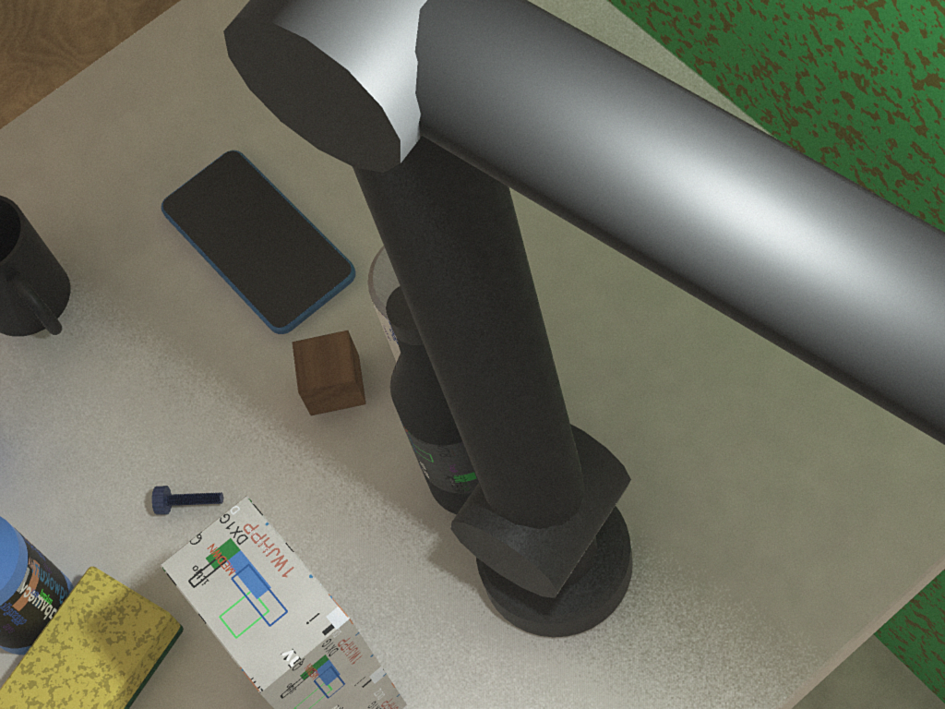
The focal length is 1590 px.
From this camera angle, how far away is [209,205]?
1174 mm

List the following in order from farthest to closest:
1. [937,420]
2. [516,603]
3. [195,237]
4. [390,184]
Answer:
1. [195,237]
2. [516,603]
3. [390,184]
4. [937,420]

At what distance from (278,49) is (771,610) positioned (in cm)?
58.6

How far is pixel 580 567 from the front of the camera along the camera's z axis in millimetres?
959

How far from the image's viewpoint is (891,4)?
39.68 inches

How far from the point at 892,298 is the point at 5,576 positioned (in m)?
0.647

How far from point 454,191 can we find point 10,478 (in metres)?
0.609

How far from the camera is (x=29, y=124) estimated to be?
1243mm

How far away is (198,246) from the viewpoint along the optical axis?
115.8 cm

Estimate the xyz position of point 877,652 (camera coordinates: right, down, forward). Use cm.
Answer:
(48.0, 35.3, 189.1)

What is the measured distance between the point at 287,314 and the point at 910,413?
2.264ft

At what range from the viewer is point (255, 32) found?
0.521 m

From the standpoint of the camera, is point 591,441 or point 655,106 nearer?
point 655,106

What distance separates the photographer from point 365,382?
1.097 m

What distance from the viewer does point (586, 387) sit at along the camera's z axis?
1073 millimetres

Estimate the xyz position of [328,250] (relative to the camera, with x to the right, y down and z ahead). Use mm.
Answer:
(-103, -74, 1141)

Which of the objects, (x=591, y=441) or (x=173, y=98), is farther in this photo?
(x=173, y=98)
